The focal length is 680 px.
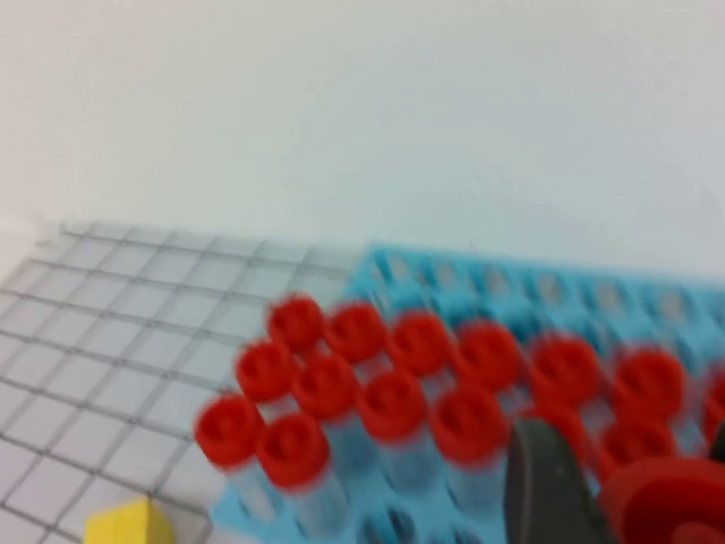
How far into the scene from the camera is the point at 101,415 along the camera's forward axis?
464mm

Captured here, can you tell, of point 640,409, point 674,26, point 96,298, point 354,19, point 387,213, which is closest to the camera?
point 640,409

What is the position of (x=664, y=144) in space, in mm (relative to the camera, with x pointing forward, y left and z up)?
(357, -161, 71)

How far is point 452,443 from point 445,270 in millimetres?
188

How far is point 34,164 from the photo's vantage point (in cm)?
59.6

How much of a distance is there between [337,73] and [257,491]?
242 mm

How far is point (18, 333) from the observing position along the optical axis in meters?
0.553

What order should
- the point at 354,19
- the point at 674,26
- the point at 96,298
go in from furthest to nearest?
the point at 96,298
the point at 354,19
the point at 674,26

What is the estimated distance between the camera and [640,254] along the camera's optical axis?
16.13 inches

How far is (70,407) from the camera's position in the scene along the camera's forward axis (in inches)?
18.76

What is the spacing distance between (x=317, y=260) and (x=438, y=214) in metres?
0.117

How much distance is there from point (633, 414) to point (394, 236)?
24.6 centimetres

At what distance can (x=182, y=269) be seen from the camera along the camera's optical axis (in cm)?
56.4

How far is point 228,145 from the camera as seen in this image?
0.485 metres

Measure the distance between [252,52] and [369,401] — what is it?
0.795 ft

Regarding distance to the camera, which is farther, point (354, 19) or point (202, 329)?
point (202, 329)

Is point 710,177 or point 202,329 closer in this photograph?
point 710,177

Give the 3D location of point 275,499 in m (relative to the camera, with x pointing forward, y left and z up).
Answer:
(0.305, 0.035, -0.097)

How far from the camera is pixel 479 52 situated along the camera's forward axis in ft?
1.181

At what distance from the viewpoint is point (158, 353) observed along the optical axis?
0.496 m

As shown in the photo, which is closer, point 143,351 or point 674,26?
point 674,26

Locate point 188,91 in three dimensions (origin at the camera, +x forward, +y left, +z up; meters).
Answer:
(0.463, 0.111, 0.128)

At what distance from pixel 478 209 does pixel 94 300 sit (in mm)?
321
